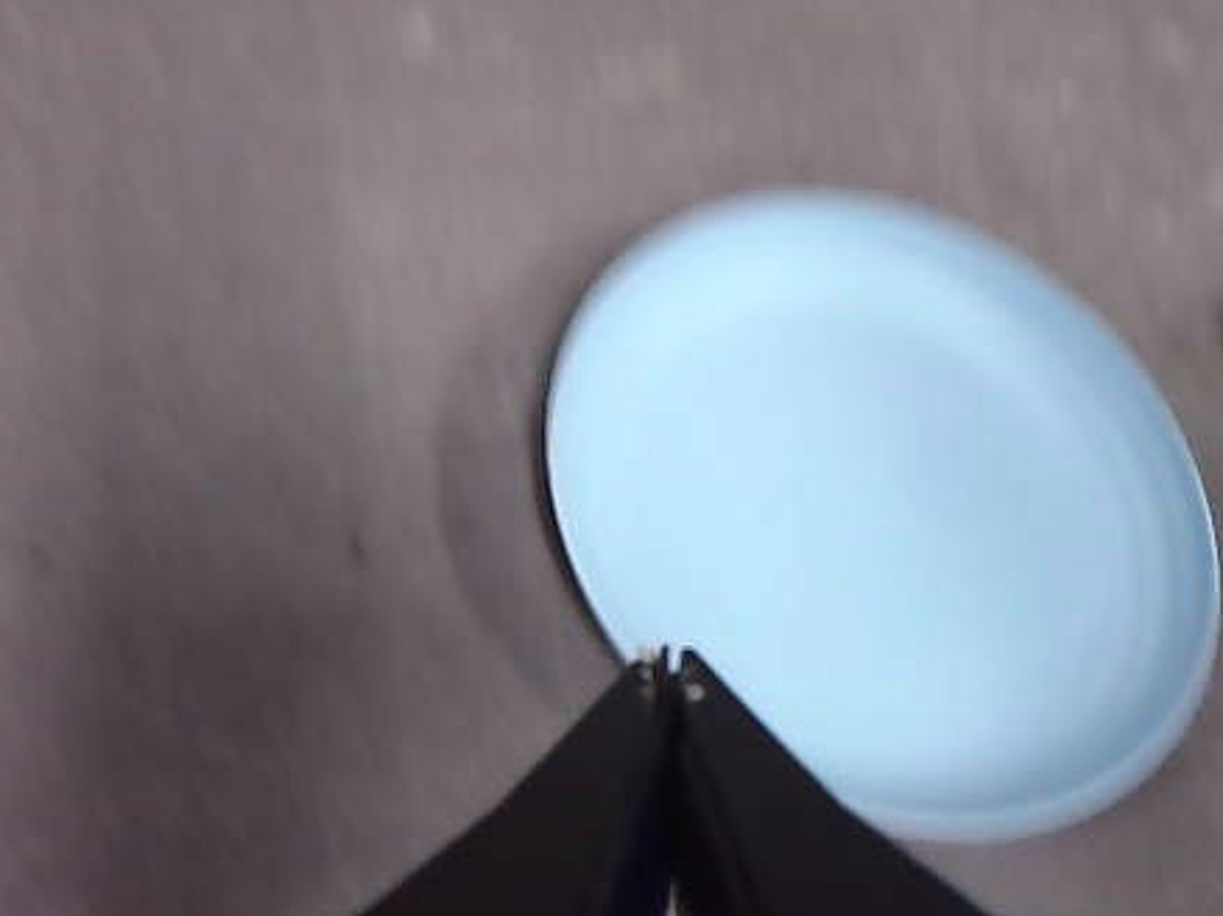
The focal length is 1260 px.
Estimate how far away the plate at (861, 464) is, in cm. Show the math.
Real size: about 20.6 cm
Edge pixels: (587, 299), (1195, 705)
Apparent size = sqrt((1195 - 587)^2 + (705 - 299)^2) = 731 px
Distance = focal length * real size / apparent size = 1260 * 20.6 / 731 = 35.5 cm
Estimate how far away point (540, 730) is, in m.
0.32
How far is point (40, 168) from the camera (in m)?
0.37
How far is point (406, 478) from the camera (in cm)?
34.8
